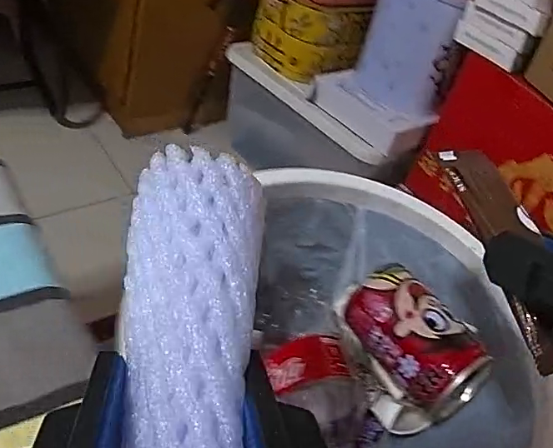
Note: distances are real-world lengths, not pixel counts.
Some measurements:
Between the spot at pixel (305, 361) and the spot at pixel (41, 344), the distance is one hundred forty-six millimetres.
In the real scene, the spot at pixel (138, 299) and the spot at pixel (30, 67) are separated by one thousand two hundred seventy-seven millimetres, point to point.
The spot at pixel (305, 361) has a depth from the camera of two hundred seventy-seven millimetres.
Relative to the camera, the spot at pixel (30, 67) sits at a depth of one thousand one hundred sixty-two millimetres.
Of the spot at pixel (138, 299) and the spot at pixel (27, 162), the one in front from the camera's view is the spot at pixel (138, 299).
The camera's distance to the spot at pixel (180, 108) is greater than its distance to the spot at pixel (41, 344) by nine hundred thirty-seven millimetres.
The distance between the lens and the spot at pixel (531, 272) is one hundred thirty-nine millimetres.
